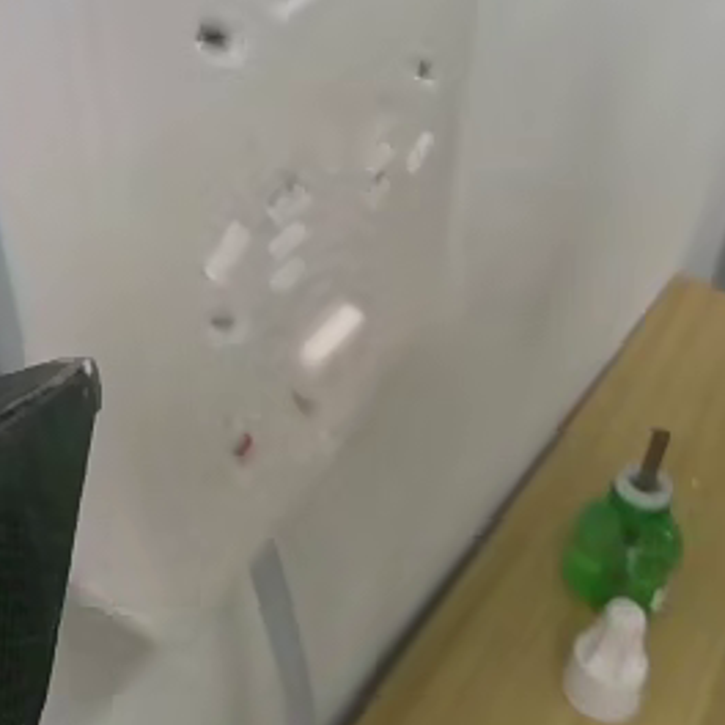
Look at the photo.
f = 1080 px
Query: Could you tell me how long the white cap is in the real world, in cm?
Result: About 3.8 centimeters.
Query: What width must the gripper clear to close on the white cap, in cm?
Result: About 2.7 centimeters.
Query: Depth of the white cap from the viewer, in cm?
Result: About 36.5 centimeters.
